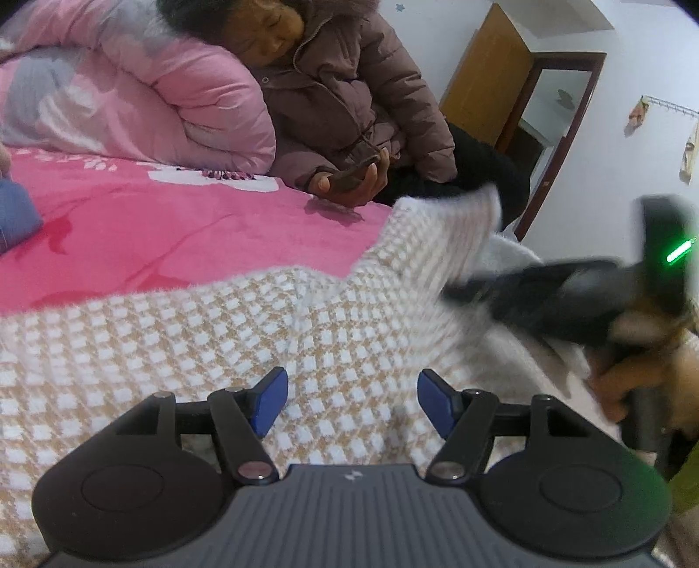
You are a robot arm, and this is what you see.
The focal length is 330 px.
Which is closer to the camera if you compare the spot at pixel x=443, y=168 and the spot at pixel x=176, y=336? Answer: the spot at pixel x=176, y=336
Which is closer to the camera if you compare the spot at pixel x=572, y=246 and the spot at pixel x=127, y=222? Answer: the spot at pixel x=127, y=222
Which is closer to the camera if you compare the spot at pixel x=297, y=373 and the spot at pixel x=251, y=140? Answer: the spot at pixel x=297, y=373
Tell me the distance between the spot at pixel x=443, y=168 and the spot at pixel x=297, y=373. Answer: 60.4 cm
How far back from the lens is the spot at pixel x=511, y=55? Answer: 166.5 cm
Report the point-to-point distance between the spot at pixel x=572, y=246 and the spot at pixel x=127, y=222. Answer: 184.8 cm
